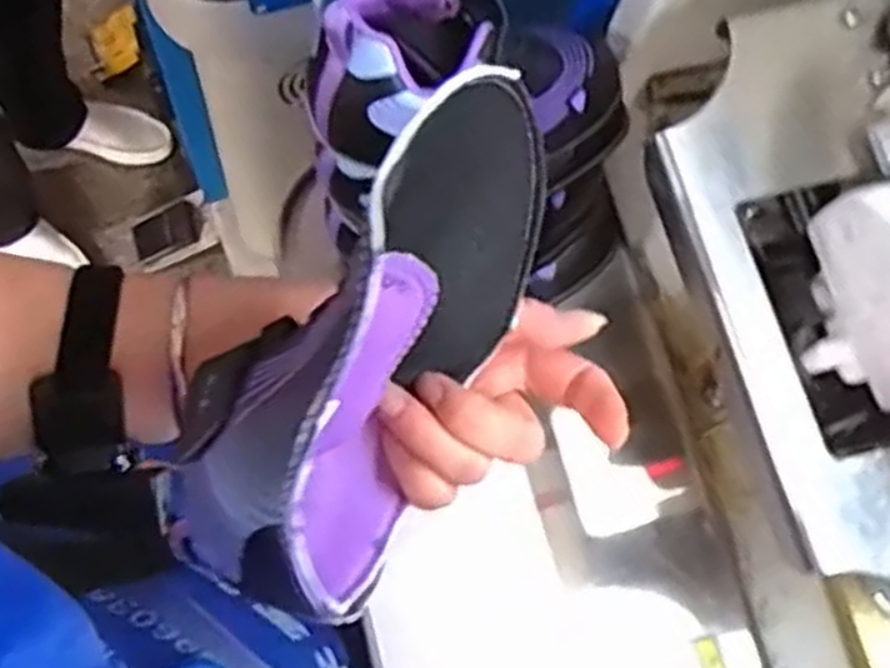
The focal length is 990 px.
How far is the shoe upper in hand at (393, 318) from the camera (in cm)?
34.0
